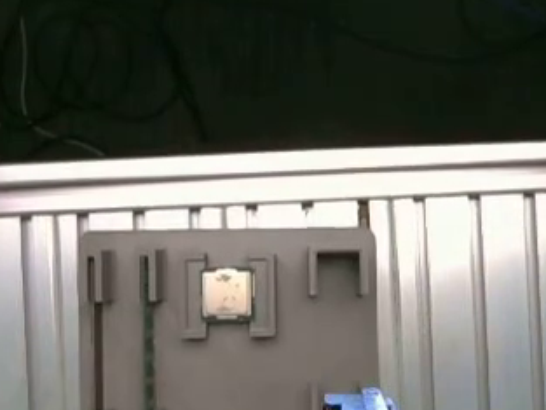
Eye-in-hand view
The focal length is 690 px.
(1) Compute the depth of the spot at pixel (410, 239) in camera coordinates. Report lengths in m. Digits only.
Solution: 0.489
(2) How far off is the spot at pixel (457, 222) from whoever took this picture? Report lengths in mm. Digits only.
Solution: 488
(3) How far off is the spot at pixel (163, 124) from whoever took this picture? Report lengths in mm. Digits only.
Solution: 1373
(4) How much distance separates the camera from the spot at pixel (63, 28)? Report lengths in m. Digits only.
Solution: 1.408
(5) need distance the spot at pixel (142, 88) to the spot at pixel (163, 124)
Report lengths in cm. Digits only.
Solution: 8.2
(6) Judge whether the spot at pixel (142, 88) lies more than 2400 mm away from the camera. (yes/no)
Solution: No
